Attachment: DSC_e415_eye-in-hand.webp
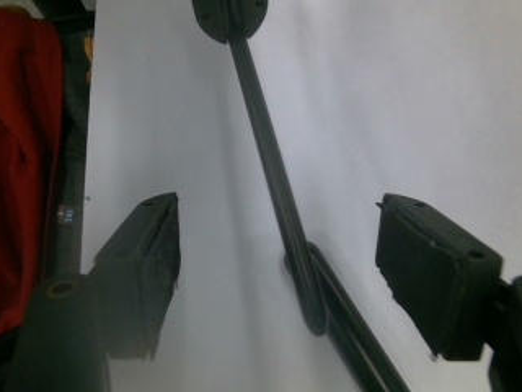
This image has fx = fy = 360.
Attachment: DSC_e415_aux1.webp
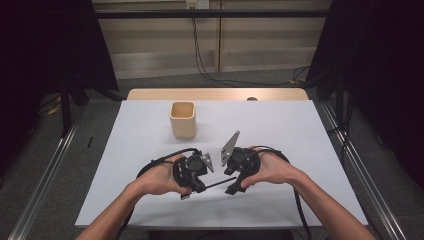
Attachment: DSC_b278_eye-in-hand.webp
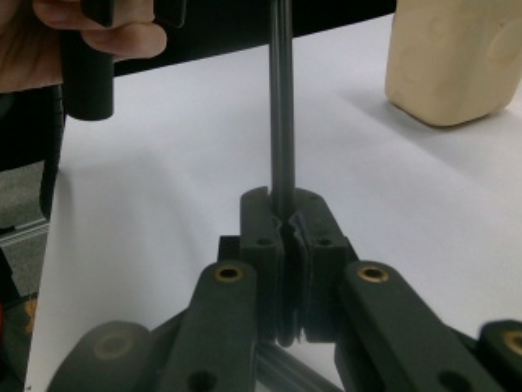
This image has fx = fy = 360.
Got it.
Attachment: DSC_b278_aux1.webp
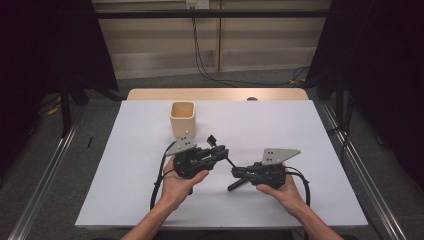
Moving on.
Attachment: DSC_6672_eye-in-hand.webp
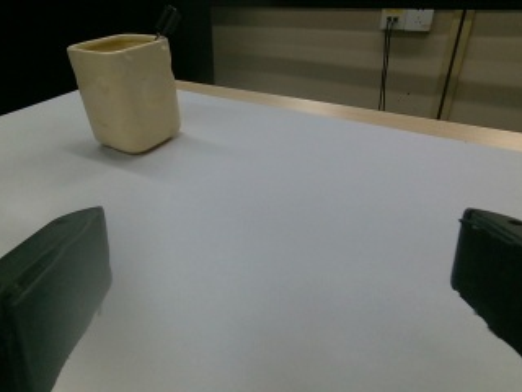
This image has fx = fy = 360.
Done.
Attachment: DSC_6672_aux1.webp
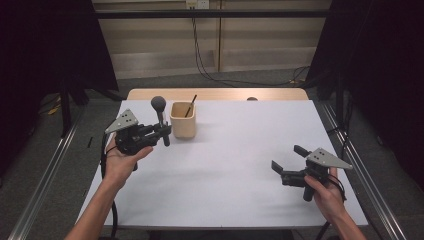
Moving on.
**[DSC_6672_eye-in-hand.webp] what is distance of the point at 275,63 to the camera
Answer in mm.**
1580 millimetres or so.

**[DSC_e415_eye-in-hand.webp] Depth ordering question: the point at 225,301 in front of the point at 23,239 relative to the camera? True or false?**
true

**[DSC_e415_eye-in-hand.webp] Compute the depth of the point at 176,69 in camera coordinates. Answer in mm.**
Maybe 178 millimetres.

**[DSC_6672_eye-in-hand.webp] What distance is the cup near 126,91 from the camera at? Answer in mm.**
Roughly 339 millimetres.

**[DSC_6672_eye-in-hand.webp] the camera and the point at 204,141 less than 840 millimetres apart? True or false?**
true

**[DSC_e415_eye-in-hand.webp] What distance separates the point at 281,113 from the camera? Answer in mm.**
Looks like 171 millimetres.

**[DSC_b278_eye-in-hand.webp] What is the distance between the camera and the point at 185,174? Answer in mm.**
Depth: 282 millimetres.

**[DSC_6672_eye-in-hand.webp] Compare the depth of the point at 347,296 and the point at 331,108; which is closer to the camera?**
That would be the point at 347,296.

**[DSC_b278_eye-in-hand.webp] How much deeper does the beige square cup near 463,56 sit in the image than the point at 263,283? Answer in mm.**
Approximately 174 millimetres.

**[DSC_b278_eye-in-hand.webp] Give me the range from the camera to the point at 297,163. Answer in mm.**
Its depth is about 278 millimetres.

